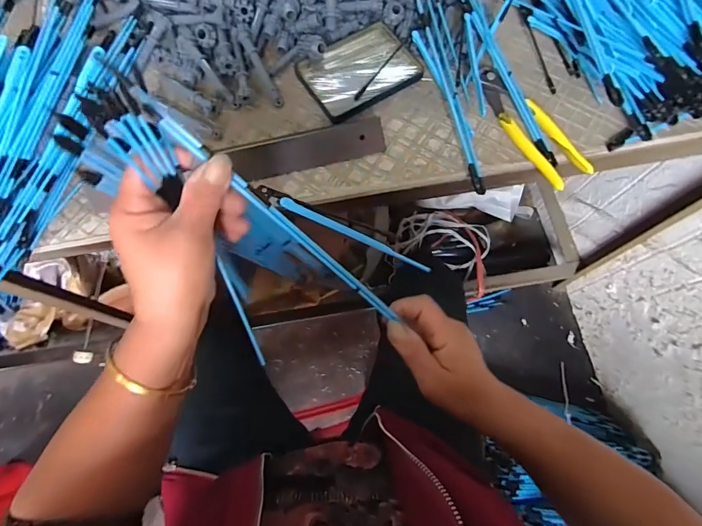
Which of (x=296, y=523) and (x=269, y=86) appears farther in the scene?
(x=269, y=86)

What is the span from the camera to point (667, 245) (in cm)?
79.5

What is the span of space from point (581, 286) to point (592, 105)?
0.81 metres

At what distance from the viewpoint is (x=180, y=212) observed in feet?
0.79

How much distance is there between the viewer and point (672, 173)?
0.75m

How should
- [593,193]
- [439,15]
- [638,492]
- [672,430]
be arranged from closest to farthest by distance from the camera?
[638,492], [439,15], [672,430], [593,193]

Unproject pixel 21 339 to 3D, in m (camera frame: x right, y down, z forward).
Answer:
(-0.921, 0.213, 1.103)

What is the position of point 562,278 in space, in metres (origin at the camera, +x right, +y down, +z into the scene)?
(0.602, 0.046, 1.123)

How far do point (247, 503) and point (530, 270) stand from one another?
3.586ft

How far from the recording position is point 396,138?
44.5cm

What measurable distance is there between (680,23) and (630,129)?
10.2 centimetres

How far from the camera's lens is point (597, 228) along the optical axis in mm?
1004

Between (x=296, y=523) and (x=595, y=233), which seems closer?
(x=296, y=523)

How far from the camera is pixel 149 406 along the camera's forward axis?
10.75 inches

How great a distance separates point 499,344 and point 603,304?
0.944ft

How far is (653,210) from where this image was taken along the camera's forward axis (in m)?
0.82

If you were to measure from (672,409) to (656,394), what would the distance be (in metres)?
0.05

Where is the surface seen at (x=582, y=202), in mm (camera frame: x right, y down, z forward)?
(614, -160, 1044)

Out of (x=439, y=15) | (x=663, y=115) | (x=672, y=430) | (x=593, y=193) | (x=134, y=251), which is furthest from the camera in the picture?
(x=593, y=193)

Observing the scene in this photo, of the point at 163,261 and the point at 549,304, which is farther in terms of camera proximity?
the point at 549,304

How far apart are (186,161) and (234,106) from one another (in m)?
0.24

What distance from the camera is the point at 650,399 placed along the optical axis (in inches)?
35.49

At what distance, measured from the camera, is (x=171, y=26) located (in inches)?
18.90
